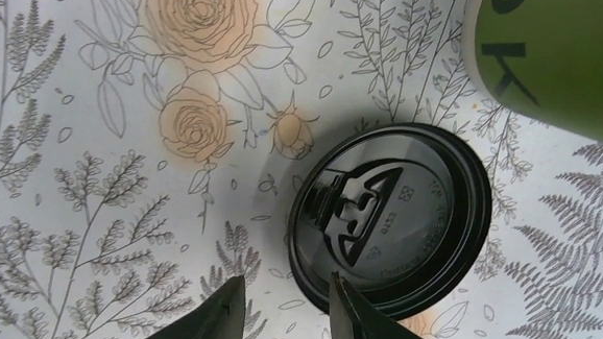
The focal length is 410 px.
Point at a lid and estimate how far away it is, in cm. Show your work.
Pixel: (390, 214)
Edges: (292, 209), (486, 229)
Size in the image = √((486 − 292)² + (229 − 209)²) = 195 px
True size ≈ 9.0 cm
Distance = focal length × true size ÷ size in the image = 410 × 9.0 ÷ 195 = 18.9 cm
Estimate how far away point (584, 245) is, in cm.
21.7
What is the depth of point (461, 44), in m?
0.166
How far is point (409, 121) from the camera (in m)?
0.175
